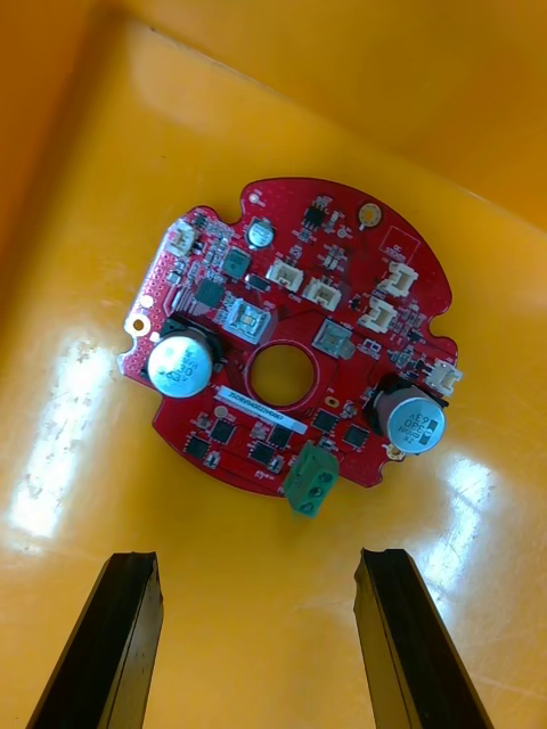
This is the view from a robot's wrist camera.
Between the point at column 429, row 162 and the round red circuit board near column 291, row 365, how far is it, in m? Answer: Around 0.073 meters.
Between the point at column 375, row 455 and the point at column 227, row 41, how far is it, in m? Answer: Around 0.122 meters.
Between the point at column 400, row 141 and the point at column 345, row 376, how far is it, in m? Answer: Around 0.069 meters.
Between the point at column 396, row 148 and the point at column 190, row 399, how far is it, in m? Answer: Around 0.095 meters.
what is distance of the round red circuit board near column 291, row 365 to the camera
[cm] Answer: Around 13.1 centimeters.
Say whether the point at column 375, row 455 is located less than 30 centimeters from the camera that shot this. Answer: Yes.
